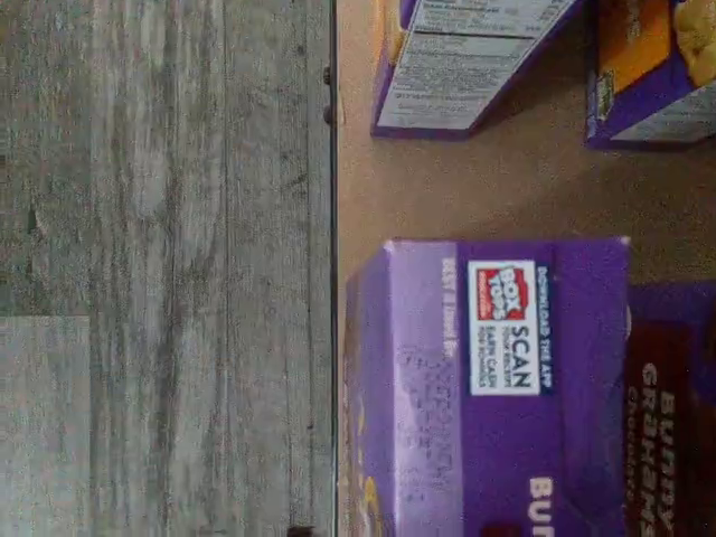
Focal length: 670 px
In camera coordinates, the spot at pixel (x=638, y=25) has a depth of 276 mm.
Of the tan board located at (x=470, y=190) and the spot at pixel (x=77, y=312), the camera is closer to the tan board located at (x=470, y=190).
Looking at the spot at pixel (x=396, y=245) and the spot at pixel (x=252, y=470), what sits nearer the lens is the spot at pixel (x=396, y=245).
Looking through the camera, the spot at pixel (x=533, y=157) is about 331 mm away.
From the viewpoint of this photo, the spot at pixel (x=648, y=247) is 335 mm away.
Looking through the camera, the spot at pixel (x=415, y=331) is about 123 mm away.
